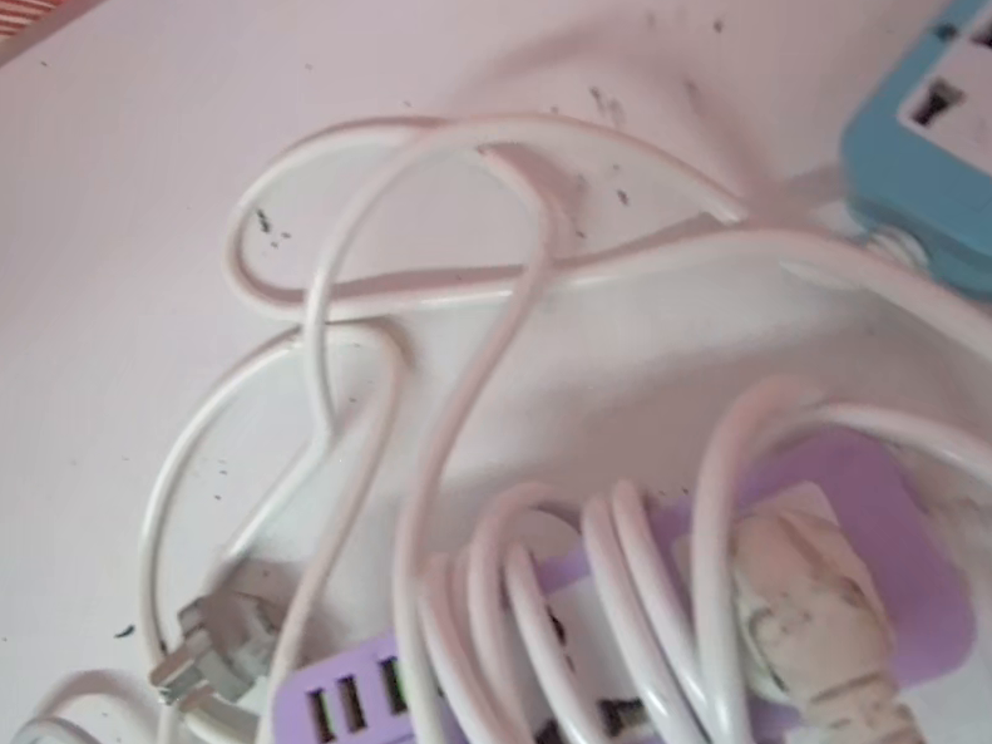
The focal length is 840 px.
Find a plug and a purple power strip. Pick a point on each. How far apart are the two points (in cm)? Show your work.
Plug: pixel (813, 622), depth ≈ 14.9 cm
Purple power strip: pixel (345, 733), depth ≈ 21.5 cm
Difference in the image plane ≈ 9.9 cm
Depth difference = 21.5 − 14.9 = 6.6 cm
Distance = √(difference in the image plane² + depth difference²) = √(9.9² + 6.6²) = 11.9 cm
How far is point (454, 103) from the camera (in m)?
0.31
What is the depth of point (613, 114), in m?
0.27
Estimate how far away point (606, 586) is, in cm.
18.1
